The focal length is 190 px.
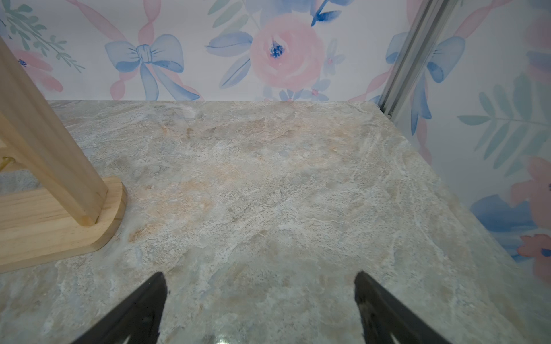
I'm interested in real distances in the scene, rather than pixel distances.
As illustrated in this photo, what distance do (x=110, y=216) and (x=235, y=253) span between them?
14.0cm

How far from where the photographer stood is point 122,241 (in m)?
0.20

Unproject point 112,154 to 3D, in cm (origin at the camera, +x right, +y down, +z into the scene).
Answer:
(-22.7, -2.5, 29.1)

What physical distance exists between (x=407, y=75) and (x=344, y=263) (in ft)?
1.22

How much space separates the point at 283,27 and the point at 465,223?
14.99 inches

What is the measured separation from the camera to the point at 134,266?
0.604 ft

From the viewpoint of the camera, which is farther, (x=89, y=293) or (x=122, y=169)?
(x=122, y=169)

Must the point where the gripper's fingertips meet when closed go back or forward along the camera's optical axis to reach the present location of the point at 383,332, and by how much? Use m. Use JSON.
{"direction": "back", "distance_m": 0.017}

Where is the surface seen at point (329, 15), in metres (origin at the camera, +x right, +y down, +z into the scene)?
(0.117, -0.256, 0.337)

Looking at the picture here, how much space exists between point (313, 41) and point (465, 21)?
0.22 m

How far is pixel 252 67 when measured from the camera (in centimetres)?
39.1

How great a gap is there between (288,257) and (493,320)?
174 millimetres

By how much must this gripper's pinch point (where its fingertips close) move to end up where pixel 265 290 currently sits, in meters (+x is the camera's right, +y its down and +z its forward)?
(0.001, 0.048, 0.078)

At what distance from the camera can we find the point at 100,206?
0.685ft

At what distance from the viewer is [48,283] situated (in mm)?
172

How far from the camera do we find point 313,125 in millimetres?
359

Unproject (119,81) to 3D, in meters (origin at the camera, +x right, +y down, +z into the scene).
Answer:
(-0.301, -0.178, 0.404)

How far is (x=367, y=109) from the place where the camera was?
1.335 feet

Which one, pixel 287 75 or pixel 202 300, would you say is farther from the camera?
pixel 287 75

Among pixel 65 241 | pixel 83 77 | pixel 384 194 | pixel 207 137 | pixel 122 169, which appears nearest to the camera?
pixel 65 241

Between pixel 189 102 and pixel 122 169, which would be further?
pixel 189 102

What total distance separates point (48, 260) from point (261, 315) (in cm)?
20.7

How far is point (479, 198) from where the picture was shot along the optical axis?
0.849 ft

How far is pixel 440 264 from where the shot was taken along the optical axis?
191 mm

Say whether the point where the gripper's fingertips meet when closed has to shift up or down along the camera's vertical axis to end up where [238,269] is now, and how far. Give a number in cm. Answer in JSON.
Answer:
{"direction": "down", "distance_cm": 3.6}

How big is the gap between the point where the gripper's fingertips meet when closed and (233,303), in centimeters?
9.3

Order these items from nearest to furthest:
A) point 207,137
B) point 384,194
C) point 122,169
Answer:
point 384,194, point 122,169, point 207,137
